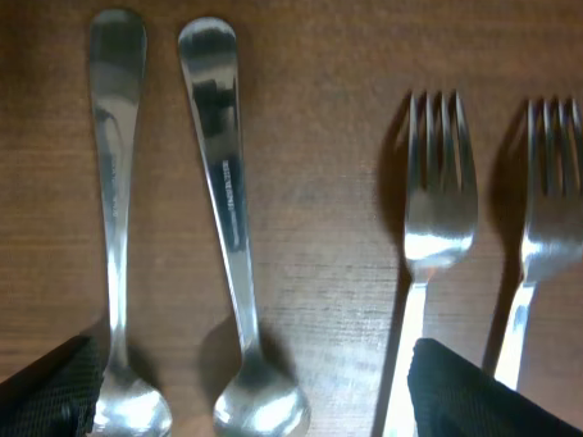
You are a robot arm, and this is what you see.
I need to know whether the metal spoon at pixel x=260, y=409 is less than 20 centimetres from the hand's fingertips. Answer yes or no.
Yes
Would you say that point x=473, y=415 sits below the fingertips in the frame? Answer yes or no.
Yes
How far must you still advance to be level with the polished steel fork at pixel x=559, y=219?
6.6 centimetres
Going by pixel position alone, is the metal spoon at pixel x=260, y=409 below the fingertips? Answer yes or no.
Yes
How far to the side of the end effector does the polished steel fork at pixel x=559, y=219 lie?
Right 11.4 centimetres
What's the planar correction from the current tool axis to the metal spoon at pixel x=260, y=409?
Right 0.5 centimetres and down 8.7 centimetres
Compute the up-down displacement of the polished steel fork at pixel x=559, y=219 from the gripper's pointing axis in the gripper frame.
Up 0.3 centimetres
